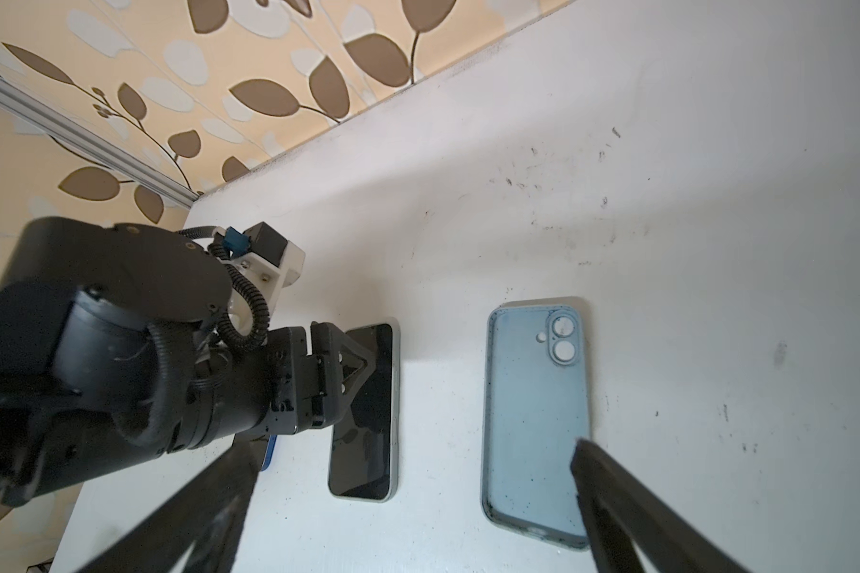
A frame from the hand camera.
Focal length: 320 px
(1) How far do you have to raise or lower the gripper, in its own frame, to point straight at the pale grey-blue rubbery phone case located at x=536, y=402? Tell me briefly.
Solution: Move 96 mm down.
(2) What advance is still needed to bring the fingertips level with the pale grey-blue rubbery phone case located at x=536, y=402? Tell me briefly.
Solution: I'd say 116 mm.
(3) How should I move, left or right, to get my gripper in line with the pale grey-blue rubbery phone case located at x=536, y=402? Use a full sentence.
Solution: For the pale grey-blue rubbery phone case located at x=536, y=402, it's right.
